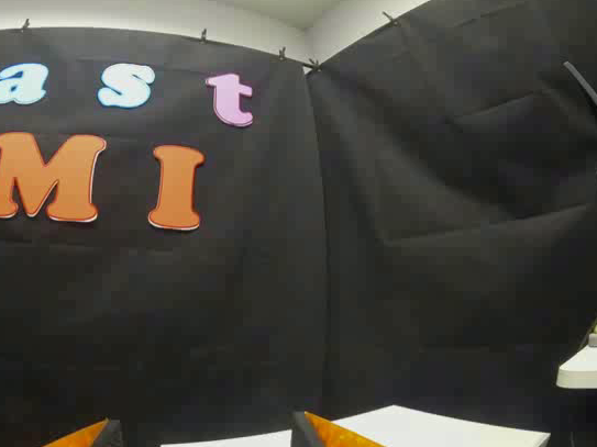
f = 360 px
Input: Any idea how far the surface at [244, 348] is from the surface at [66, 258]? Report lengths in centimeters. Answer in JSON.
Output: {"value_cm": 71.1}
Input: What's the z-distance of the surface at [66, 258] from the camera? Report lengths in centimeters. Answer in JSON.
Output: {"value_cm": 95.6}
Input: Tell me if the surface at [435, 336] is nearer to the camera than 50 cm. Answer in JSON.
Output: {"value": false}
